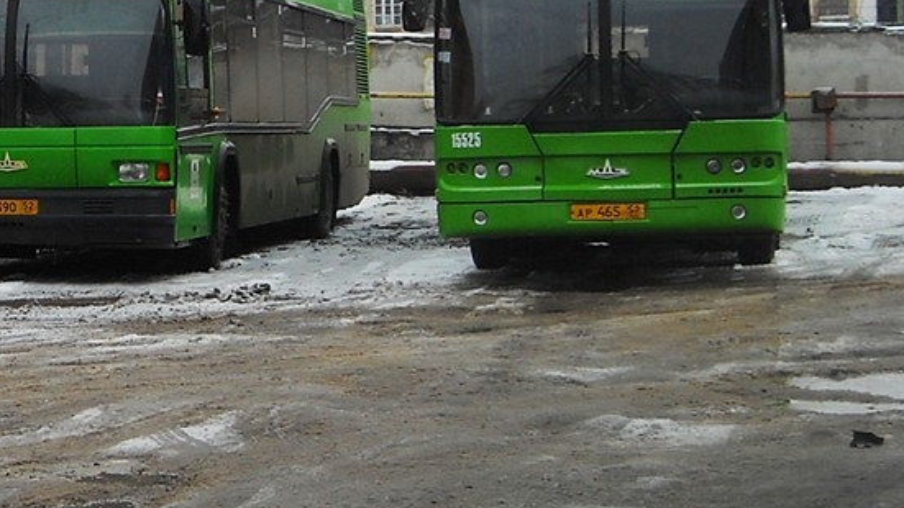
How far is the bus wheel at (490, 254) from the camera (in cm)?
1748.4
